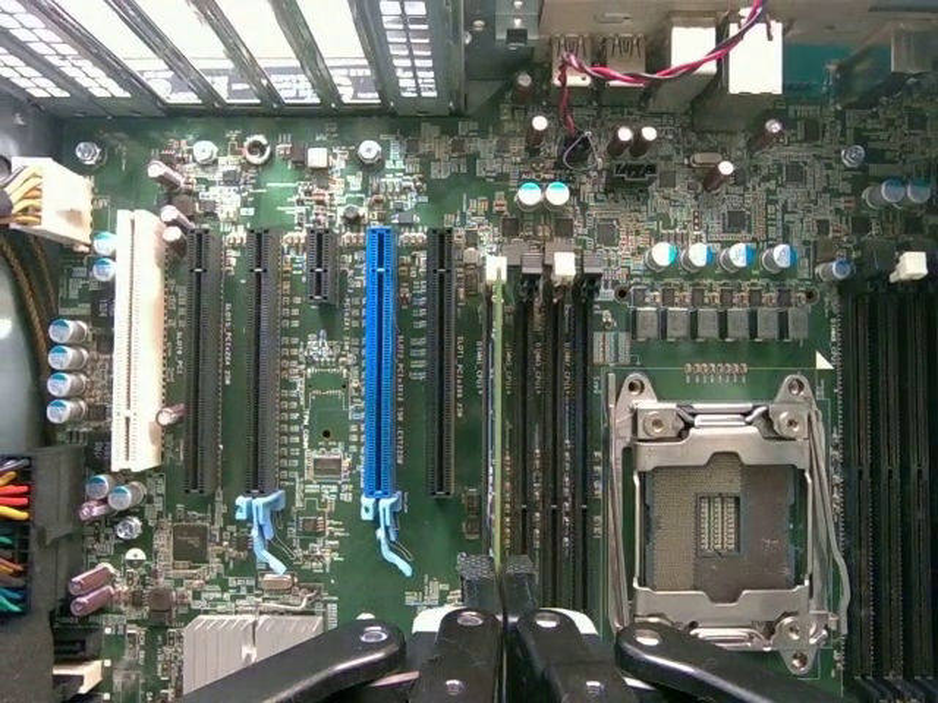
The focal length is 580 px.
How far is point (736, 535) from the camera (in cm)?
19.8
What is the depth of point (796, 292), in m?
0.20
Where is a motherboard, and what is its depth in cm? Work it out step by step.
Pixel: (389, 350)
Edges: (54, 402), (892, 389)
Size in pixels = sqrt((892 - 54)**2 + (402 - 389)**2) = 838 px
Physical size ~ 28.9 cm
Distance from the camera = focal length * physical size / size in pixels = 580 * 28.9 / 838 = 20.0 cm
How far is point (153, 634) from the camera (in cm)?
19.9
